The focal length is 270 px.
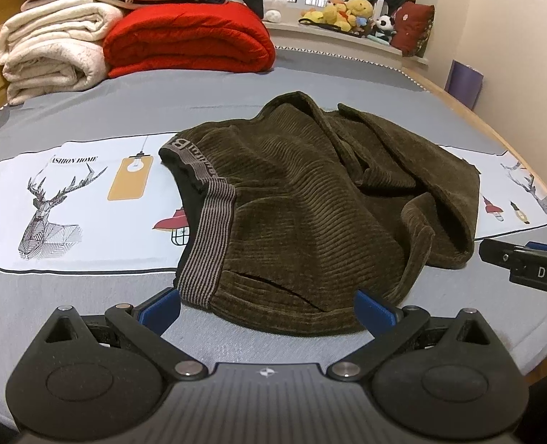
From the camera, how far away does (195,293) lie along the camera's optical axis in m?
0.245

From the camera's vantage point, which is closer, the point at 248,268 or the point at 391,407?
the point at 391,407

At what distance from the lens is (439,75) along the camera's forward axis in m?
1.173

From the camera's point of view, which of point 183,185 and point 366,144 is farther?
point 366,144

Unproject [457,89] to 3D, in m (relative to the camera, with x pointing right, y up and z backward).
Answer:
(1.010, 0.739, -1.073)

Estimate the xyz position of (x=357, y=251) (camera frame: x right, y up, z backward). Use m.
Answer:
(0.093, -0.032, -0.284)

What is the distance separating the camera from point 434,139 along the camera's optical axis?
62.8 centimetres

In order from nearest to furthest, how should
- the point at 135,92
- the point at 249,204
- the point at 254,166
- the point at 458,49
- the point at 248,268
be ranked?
the point at 248,268 < the point at 249,204 < the point at 254,166 < the point at 135,92 < the point at 458,49

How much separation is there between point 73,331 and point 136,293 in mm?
204

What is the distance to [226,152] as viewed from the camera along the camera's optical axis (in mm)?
399

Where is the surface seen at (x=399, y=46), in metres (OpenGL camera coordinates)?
(0.739, 1.037, -1.185)

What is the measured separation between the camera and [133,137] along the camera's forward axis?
1.514 ft

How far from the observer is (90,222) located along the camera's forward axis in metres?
0.308

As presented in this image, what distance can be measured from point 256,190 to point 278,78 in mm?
593

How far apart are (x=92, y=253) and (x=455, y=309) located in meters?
0.467

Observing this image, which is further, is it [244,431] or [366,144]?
[366,144]

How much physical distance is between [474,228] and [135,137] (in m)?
0.628

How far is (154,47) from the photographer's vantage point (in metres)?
0.655

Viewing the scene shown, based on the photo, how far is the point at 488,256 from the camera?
0.165 meters

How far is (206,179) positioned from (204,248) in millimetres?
121

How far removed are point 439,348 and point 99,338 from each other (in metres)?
0.115

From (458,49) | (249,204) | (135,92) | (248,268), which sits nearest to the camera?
(248,268)

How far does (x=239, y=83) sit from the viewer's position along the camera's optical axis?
0.701 meters
